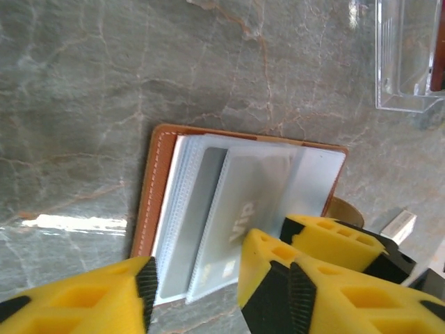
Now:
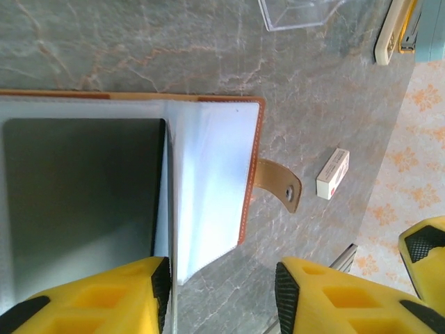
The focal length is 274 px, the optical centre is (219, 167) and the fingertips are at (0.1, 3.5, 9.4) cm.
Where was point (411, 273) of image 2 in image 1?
out of view
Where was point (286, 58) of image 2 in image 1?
[383, 128]
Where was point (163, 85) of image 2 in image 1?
[308, 134]
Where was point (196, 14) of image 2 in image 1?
[338, 94]
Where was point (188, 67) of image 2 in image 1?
[324, 126]
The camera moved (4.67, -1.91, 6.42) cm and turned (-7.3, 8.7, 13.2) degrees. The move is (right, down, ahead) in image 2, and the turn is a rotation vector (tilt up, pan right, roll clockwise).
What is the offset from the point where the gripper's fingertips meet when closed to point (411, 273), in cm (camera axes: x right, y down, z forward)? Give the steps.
Same point in image 1: out of view, so can't triangulate
Estimated depth ≈ 14.0 cm
Right of the camera ≈ 10.0 cm
Down from the camera ≈ 5.4 cm
From the fingertips = (right, down, depth) - fingertips = (10.0, 5.4, 14.0) - (0.1, 3.5, 9.4) = (9.9, 1.9, 4.6) cm
Between the fingers? no
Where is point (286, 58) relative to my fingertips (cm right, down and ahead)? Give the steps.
Same point in image 1: (383, 128)
Lens distortion: small
Without the rotation = (383, 128) rotated by (7.3, -8.7, -13.2) degrees = (319, 65)
Shift in x = 319 - 286 = 33 px
Pixels from centre = 319 - 219 = 100 px
Depth = (focal length · move right - pixels from centre · move ahead) / shift = (274 · 4.67 - 100 · 6.42) / 33 = (1279.58 - 642) / 33 = 637.58 / 33 = 19.3 cm
Right of the camera = (x - centre x) · depth / focal length = (286 - 219) · 19.3 / 274 = 4.7 cm
Down from the camera = (y - centre y) · depth / focal length = (58 - 167) · 19.3 / 274 = -7.7 cm
From the fingertips = (right, down, depth) - fingertips = (4.7, -7.7, 19.3) - (0.1, 3.5, 9.4) = (4.6, -11.2, 9.9) cm
Between the fingers? no
